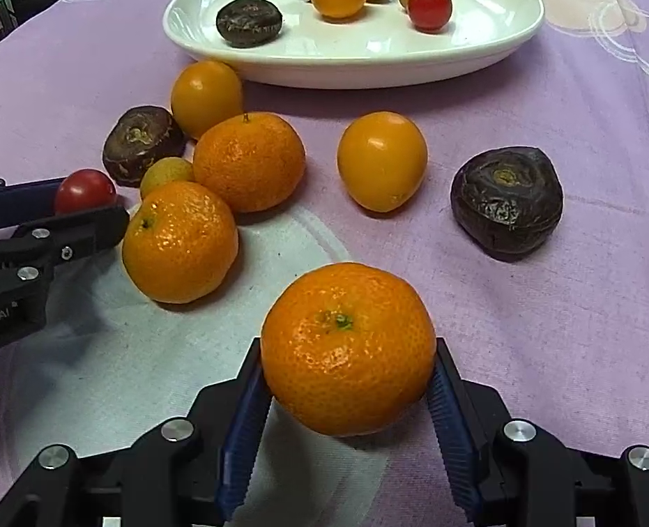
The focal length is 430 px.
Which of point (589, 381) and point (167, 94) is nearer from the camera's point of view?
point (589, 381)

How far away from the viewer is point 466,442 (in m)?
0.075

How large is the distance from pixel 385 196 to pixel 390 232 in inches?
0.56

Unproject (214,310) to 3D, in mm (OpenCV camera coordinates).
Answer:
(-40, 17, 151)

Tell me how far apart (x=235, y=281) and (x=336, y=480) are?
8.0cm

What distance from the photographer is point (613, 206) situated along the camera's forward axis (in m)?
0.159

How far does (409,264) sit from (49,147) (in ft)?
0.750

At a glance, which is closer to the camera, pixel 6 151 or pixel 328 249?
pixel 328 249

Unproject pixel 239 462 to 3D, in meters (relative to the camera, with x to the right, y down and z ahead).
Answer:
(-0.017, 0.039, 0.078)

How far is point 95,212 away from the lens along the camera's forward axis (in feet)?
0.511

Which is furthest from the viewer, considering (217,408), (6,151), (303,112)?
(6,151)

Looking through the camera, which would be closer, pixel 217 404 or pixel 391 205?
pixel 217 404

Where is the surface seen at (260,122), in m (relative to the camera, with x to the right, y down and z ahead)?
(-0.025, -0.054, 0.157)

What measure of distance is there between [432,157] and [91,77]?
0.841 ft

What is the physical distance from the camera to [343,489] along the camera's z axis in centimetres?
11.3

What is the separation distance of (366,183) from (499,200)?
4.9cm

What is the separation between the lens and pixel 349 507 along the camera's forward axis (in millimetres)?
109

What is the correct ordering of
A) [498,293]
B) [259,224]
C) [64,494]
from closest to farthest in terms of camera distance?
[64,494]
[498,293]
[259,224]

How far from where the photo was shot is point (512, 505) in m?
0.062

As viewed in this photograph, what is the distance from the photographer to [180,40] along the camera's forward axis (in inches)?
8.01

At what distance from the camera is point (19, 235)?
0.127m

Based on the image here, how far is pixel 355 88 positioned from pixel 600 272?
0.140 m

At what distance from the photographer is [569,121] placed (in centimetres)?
19.3
